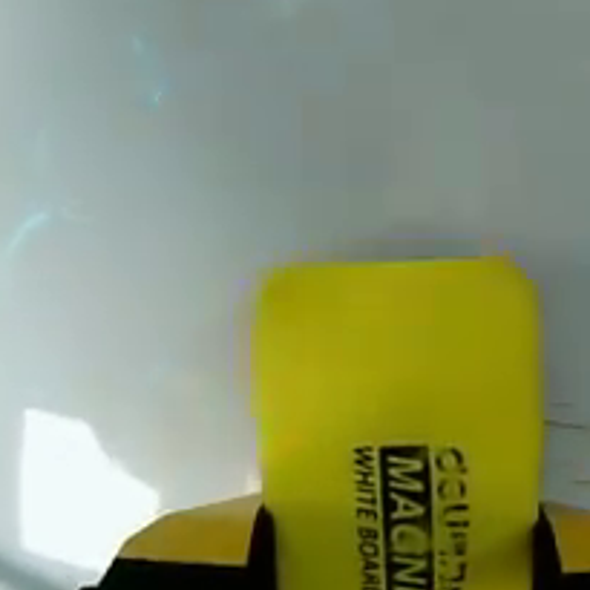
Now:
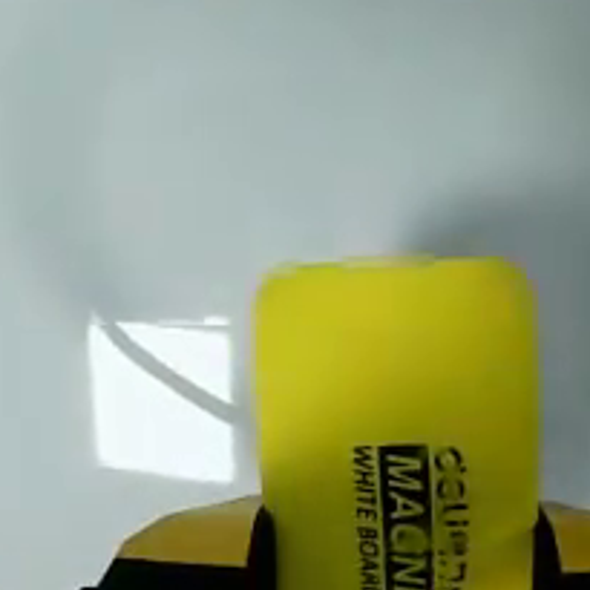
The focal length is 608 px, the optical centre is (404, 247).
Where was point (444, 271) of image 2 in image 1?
moved
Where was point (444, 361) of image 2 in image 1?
moved
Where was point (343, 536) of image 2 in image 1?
moved
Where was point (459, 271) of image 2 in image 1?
moved
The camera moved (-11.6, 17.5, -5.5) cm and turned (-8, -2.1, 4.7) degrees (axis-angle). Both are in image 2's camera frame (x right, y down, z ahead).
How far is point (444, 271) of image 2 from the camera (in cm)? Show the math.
Same point in image 1: it moved, so can't triangulate
Depth by eye ≈ 10.0 cm
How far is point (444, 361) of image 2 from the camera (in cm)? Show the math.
Same point in image 1: it moved, so can't triangulate
Depth by eye ≈ 9.8 cm
